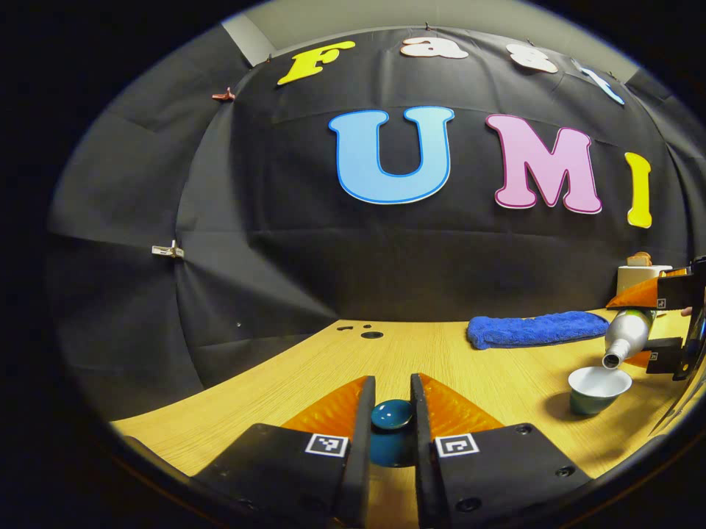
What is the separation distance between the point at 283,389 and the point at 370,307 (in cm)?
42.3

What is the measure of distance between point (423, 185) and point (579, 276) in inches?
21.79

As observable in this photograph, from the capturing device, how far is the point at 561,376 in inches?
8.20

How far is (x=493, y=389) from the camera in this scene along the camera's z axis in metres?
0.242

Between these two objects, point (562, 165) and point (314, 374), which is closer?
point (314, 374)

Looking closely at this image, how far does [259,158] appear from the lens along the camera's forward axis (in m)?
0.611

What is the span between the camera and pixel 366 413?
0.301 ft

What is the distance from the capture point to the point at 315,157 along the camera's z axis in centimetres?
58.1

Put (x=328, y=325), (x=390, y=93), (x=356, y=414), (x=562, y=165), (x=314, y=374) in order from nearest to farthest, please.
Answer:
1. (x=356, y=414)
2. (x=314, y=374)
3. (x=562, y=165)
4. (x=390, y=93)
5. (x=328, y=325)

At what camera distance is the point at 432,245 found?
573 millimetres

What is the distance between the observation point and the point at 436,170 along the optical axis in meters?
0.518

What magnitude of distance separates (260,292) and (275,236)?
7.35 inches

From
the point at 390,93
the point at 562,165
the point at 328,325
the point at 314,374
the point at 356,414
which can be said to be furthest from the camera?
the point at 328,325

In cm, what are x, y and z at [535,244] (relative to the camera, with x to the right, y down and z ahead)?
(47.8, -6.7, 48.5)

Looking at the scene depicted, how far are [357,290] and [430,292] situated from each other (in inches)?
8.13

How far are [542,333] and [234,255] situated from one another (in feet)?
2.639

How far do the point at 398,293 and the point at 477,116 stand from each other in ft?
2.033

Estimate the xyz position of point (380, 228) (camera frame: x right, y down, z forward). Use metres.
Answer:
(0.069, -0.107, 0.596)

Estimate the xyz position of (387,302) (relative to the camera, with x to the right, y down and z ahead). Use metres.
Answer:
(0.097, 0.122, 0.652)

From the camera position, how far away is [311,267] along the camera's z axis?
66.8cm

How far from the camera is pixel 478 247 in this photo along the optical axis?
0.539m

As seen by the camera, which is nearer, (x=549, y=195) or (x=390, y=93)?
(x=549, y=195)

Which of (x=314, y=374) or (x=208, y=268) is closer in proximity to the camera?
(x=314, y=374)
